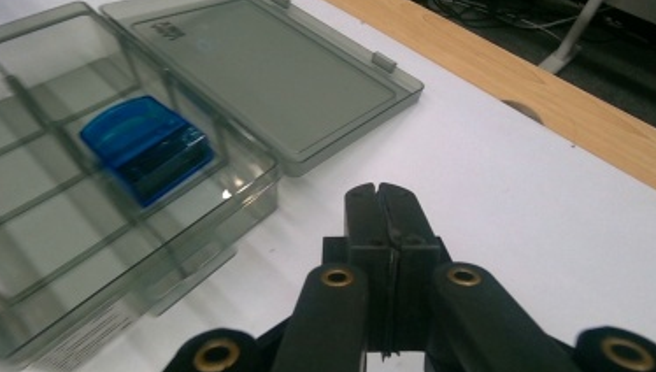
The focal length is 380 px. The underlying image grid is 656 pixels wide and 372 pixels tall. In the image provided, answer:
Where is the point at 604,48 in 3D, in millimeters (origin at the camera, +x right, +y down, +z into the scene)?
(1143, -570, 1528)

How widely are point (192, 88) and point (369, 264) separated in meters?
0.178

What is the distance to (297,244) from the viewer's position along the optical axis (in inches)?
8.29

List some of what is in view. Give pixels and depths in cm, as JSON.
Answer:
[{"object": "lid", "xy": [270, 78], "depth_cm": 28.9}]

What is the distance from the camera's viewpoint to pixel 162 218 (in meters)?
0.214

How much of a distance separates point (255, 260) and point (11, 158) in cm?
16.2

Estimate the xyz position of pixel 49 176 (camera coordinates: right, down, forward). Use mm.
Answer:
(-161, -6, 226)

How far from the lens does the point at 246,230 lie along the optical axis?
0.207 metres

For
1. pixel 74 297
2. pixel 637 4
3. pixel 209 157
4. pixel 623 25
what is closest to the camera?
pixel 74 297

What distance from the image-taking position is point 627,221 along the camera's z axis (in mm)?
231

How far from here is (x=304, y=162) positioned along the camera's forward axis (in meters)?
0.240

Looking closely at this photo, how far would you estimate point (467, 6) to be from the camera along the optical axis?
1643mm

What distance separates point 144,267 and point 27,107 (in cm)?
17.9

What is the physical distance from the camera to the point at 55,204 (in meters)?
0.216

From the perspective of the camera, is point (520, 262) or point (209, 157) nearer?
point (520, 262)

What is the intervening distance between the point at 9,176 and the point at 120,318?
0.127 m

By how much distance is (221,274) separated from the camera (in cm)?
19.9

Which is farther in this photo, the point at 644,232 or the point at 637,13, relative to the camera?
the point at 637,13
